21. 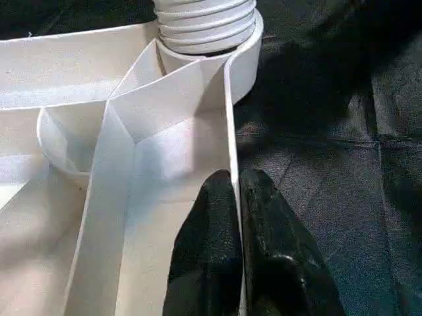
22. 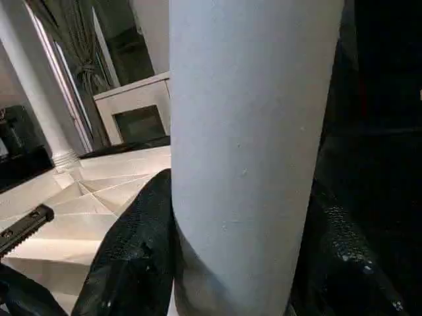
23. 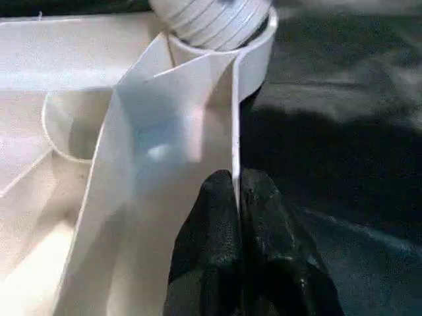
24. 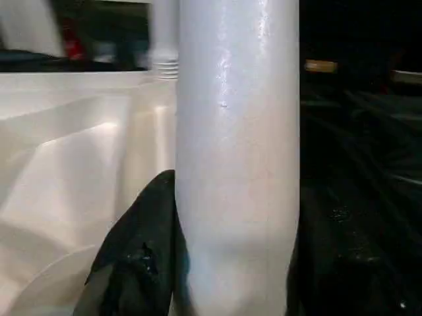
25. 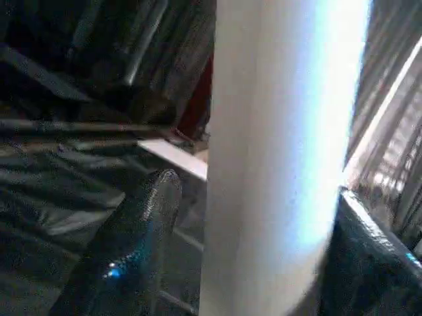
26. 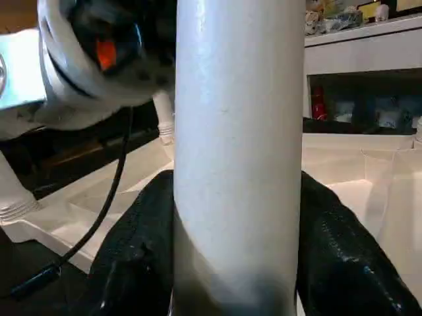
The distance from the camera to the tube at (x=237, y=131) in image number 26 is 0.071 m.
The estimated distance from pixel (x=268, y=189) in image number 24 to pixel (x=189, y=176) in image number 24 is 0.023 m.
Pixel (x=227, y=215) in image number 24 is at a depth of 0.072 m.
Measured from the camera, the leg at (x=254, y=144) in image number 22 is 0.052 m away.
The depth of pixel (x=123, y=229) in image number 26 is 0.072 m.
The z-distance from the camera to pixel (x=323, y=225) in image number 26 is 0.071 m.
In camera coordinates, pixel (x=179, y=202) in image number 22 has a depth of 0.065 m.
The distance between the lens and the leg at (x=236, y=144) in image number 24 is 0.071 m.
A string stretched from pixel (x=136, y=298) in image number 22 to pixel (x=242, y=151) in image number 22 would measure 0.038 m.
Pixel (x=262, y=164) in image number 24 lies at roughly 0.072 m from the camera.
